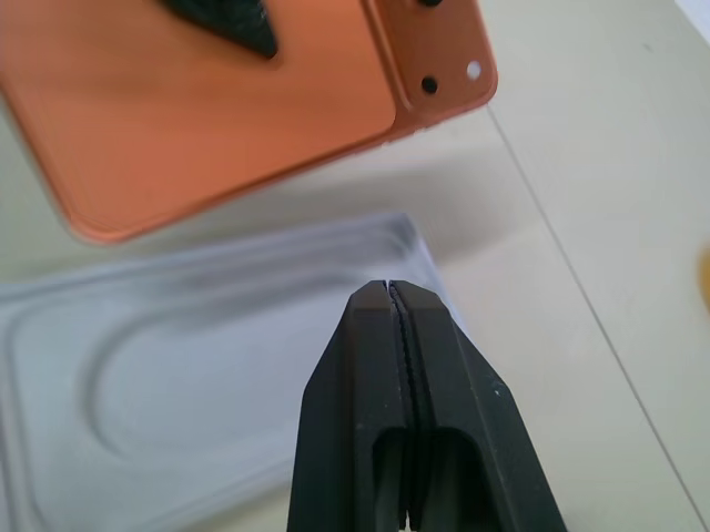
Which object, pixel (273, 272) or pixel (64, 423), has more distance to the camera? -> pixel (273, 272)
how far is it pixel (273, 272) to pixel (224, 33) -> approximately 10.4 cm
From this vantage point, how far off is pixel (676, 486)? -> approximately 22.4 cm
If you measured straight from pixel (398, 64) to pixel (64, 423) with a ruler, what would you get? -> approximately 18.1 cm
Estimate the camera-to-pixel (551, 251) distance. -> approximately 27.8 cm
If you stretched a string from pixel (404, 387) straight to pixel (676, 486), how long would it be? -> approximately 24.6 cm
